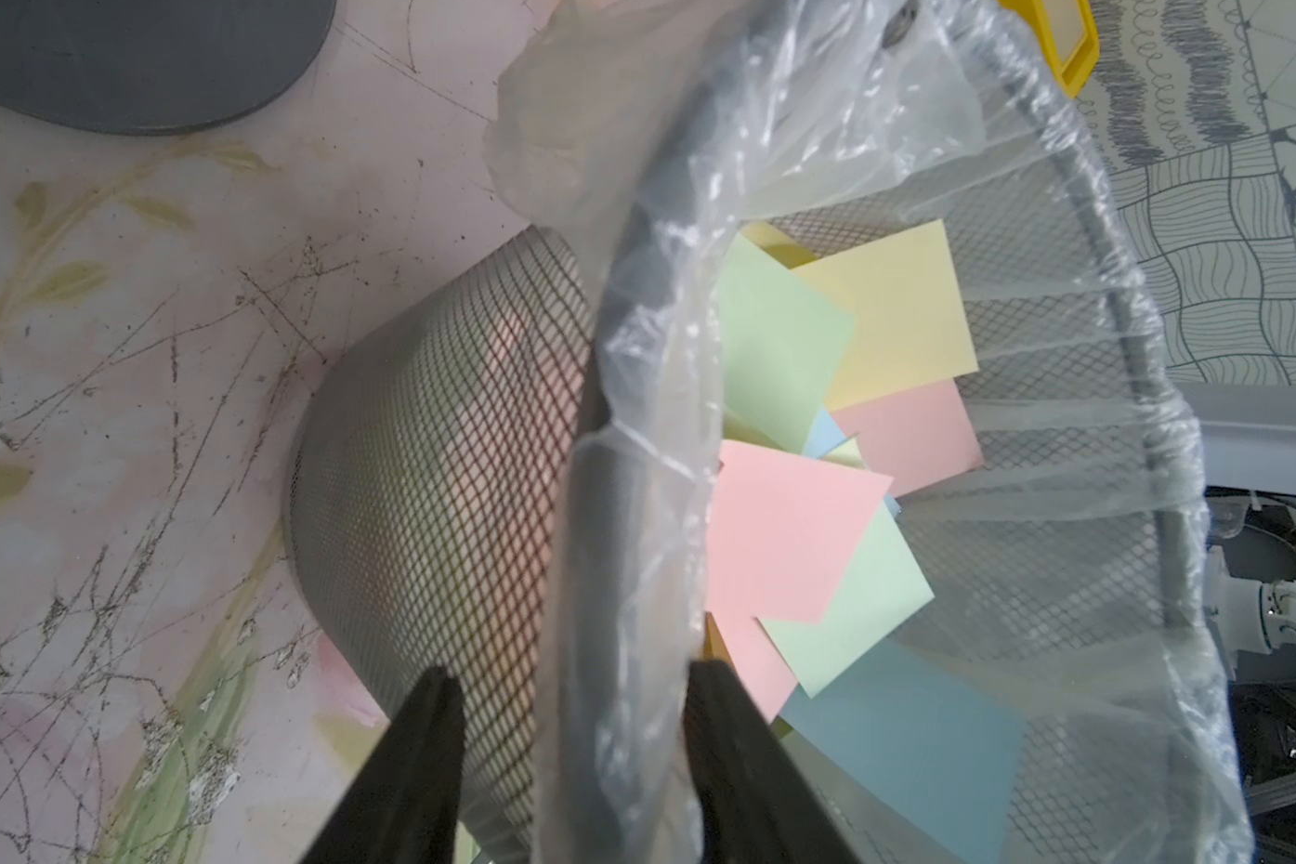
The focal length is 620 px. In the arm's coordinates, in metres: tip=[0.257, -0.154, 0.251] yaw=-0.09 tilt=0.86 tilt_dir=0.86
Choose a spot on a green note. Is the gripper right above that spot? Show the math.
Green note: at (787, 329)
Where the gripper would land: (578, 700)
Offset right in the image ≈ 0.105 m
Offset up in the image ≈ 0.075 m
Image right, in the arm's axes = (cos(yaw), sin(yaw)) = (cos(-0.09), sin(-0.09)) = (0.996, -0.090)
Image up, in the arm's axes = (-sin(yaw), cos(yaw)) = (0.090, 0.996)
Move = offset right * image right + offset up * image up = 0.105 * (0.996, -0.090) + 0.075 * (0.090, 0.996) = (0.111, 0.065) m
New position = tip + move = (0.257, -0.154) + (0.111, 0.065) = (0.368, -0.089) m
Length of the move = sqrt(0.111^2 + 0.065^2) = 0.129 m
Lined up (within 0.02 m)? 0.129 >= 0.02, so no
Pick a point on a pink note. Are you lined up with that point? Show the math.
Pink note: at (917, 438)
Where the gripper would land: (578, 700)
Offset right in the image ≈ 0.179 m
Offset up in the image ≈ 0.044 m
Image right, in the arm's axes = (cos(yaw), sin(yaw)) = (cos(-0.09), sin(-0.09)) = (0.996, -0.090)
Image up, in the arm's axes = (-sin(yaw), cos(yaw)) = (0.090, 0.996)
Move = offset right * image right + offset up * image up = 0.179 * (0.996, -0.090) + 0.044 * (0.090, 0.996) = (0.182, 0.028) m
New position = tip + move = (0.257, -0.154) + (0.182, 0.028) = (0.439, -0.126) m
Length of the move = sqrt(0.182^2 + 0.028^2) = 0.184 m
Lined up (within 0.02 m)? 0.184 >= 0.02, so no
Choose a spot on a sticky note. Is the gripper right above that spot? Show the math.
Sticky note: at (893, 279)
Where the gripper would land: (578, 700)
Offset right in the image ≈ 0.140 m
Offset up in the image ≈ 0.091 m
Image right, in the arm's axes = (cos(yaw), sin(yaw)) = (cos(-0.09), sin(-0.09)) = (0.996, -0.090)
Image up, in the arm's axes = (-sin(yaw), cos(yaw)) = (0.090, 0.996)
Move = offset right * image right + offset up * image up = 0.140 * (0.996, -0.090) + 0.091 * (0.090, 0.996) = (0.148, 0.078) m
New position = tip + move = (0.257, -0.154) + (0.148, 0.078) = (0.405, -0.076) m
Length of the move = sqrt(0.148^2 + 0.078^2) = 0.167 m
Lined up (within 0.02 m)? 0.167 >= 0.02, so no
